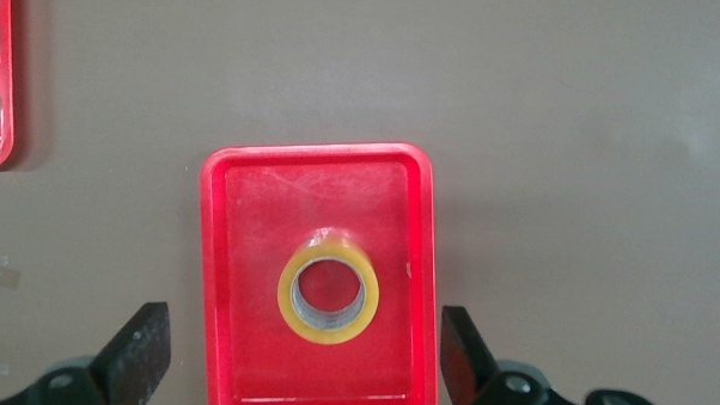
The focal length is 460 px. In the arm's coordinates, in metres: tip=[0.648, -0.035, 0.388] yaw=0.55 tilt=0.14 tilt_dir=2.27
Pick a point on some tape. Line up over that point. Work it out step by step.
Tape: pixel (322, 326)
Going straight down, the gripper lands at: (335, 205)
Error right in the image ≈ -0.015 m
Error up in the image ≈ -0.132 m
Image right, in the arm's axes = (cos(yaw), sin(yaw)) = (cos(0.55), sin(0.55)) = (0.853, 0.523)
Image up, in the arm's axes = (-sin(yaw), cos(yaw)) = (-0.523, 0.853)
Move = error right × image right + error up × image up = -0.015 × (0.853, 0.523) + (-0.132) × (-0.523, 0.853) = (0.056, -0.120) m
Goal = tip + move = (0.648, -0.035) + (0.056, -0.120) = (0.704, -0.155) m
Distance to move = √(0.056² + (-0.120)²) = 0.132 m
Lined up to begin with (within 0.02 m)? 0.132 ≥ 0.02, so no
